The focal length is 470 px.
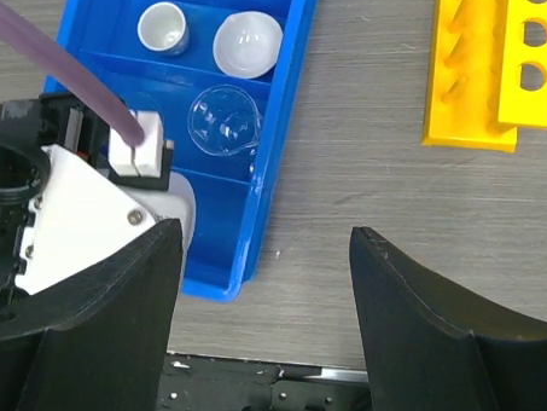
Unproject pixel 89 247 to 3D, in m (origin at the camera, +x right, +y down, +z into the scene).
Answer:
(-0.067, 0.015, 0.174)

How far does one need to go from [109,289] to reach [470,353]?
64 mm

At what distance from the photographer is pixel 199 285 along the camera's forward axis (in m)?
0.358

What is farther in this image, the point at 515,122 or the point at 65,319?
the point at 515,122

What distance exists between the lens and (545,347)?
0.044m

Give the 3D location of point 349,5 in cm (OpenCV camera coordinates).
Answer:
(7.2, -18.8, 43.4)

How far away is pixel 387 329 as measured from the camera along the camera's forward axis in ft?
0.335

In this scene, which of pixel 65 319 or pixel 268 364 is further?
pixel 268 364

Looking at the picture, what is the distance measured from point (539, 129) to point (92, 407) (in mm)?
431

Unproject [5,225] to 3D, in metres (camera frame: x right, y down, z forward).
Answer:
(-0.114, 0.008, 0.200)

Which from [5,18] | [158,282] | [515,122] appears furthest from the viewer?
[515,122]

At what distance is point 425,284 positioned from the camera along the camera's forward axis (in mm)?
94

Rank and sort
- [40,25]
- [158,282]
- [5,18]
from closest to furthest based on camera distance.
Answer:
[5,18] < [158,282] < [40,25]

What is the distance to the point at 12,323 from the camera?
7.1cm

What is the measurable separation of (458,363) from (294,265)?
1.217 feet

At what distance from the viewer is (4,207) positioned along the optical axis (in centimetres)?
19.8

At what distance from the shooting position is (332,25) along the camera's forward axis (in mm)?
435

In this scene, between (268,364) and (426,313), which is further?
(268,364)

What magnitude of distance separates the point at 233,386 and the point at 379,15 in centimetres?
36.7

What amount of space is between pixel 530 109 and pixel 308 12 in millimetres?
191

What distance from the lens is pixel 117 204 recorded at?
0.551ft

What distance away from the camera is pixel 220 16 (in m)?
0.447

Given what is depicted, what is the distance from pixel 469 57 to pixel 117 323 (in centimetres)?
40.1
